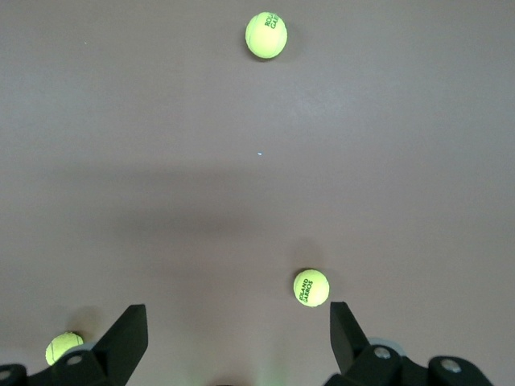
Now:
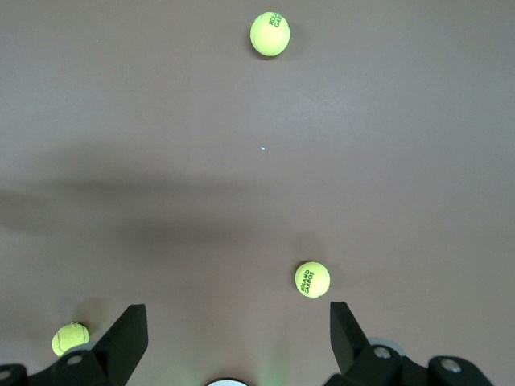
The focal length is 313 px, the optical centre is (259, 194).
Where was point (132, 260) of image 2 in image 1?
[126, 268]
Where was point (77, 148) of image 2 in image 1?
[68, 154]
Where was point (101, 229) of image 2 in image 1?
[94, 237]
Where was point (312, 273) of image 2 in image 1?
[311, 282]
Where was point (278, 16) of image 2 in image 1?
[275, 17]
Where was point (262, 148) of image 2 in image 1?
[259, 153]
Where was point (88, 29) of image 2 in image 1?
[77, 30]
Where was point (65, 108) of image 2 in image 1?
[55, 113]
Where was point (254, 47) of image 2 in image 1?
[250, 49]
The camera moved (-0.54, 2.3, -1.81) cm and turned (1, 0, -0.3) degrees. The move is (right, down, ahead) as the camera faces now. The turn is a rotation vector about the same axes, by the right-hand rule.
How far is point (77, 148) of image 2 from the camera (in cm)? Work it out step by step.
In image 1: (68, 154)
Lens distortion: small
With the camera's turn undone = (68, 154) rotated by (-1, 0, 0.3) degrees = (69, 159)
Shift in y = 159 − 148 = 11 px
Pixels from centre = 159 − 194 = -35 px
Depth = (focal length × move down − pixels from centre × move ahead) ÷ shift = (313 × 2.3 − (-35) × (-1.81)) ÷ 11 = (719.9 − 63.35) ÷ 11 = 656.55 ÷ 11 = 59.7 cm
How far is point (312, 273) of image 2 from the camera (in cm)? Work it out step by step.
In image 1: (311, 282)
Lens distortion: small
With the camera's turn undone = (311, 282) rotated by (-1, 0, 0.3) degrees = (311, 288)
Shift in y = 288 − 273 = 15 px
Pixels from centre = 288 − 194 = 94 px
Depth = (focal length × move down − pixels from centre × move ahead) ÷ shift = (313 × 2.3 − 94 × (-1.81)) ÷ 15 = (719.9 − (-170.14)) ÷ 15 = 890.04 ÷ 15 = 59.3 cm
